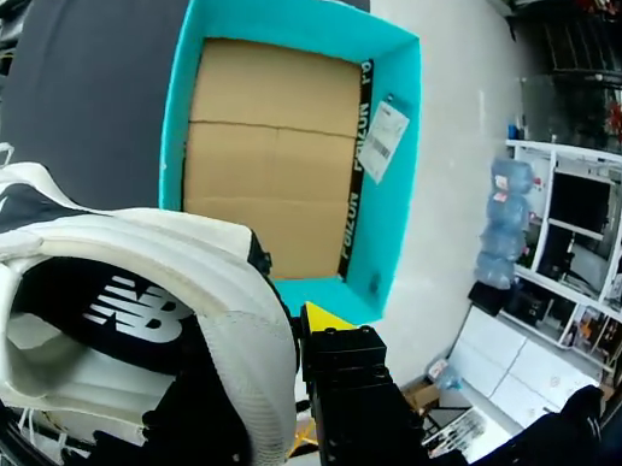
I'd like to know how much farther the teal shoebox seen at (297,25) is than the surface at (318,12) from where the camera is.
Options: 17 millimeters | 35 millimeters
35 millimeters
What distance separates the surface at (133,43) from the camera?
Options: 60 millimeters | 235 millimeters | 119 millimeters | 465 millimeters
235 millimeters
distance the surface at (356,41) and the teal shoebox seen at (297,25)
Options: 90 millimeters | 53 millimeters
90 millimeters
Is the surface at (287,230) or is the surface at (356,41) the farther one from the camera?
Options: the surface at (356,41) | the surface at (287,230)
the surface at (287,230)
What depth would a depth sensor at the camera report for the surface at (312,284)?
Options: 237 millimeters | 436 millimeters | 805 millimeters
436 millimeters
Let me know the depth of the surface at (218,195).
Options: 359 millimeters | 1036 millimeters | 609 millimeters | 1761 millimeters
359 millimeters
